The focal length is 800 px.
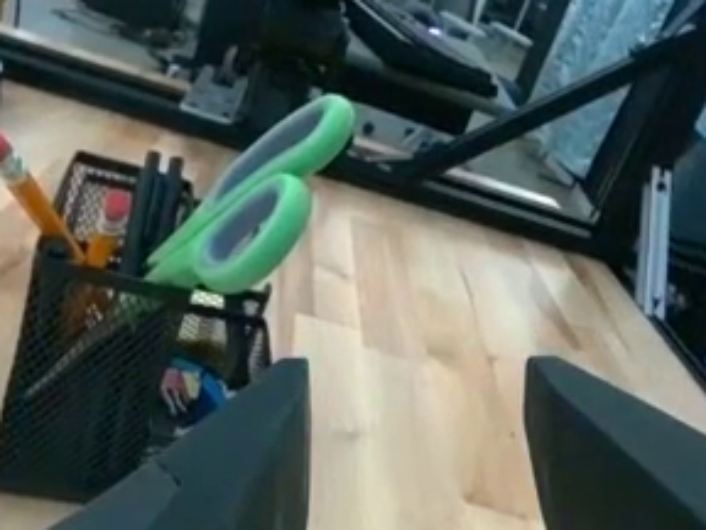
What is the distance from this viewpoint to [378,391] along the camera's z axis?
0.363m

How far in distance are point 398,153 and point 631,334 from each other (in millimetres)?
242

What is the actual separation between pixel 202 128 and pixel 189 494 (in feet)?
1.839

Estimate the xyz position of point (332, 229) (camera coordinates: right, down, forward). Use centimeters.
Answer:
(-1.3, -2.2, 48.4)

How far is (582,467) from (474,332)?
352mm

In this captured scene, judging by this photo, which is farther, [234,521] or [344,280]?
[344,280]

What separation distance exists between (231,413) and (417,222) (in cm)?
45.8

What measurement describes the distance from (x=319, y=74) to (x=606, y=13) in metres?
2.968

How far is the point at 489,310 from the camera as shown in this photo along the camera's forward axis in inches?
18.12

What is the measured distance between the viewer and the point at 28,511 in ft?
0.823

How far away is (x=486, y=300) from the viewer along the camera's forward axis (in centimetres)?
47.1

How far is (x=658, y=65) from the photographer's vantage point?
0.700 metres

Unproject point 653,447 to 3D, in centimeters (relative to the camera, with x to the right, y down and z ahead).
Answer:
(2.9, 1.8, 7.7)

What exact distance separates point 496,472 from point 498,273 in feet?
0.614

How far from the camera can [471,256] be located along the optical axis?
0.519 m

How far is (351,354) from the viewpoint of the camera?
1.249 feet

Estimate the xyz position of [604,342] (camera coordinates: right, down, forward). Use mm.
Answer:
(151, 46, 479)

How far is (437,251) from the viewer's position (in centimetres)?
50.9

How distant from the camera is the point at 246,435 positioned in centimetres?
8.0
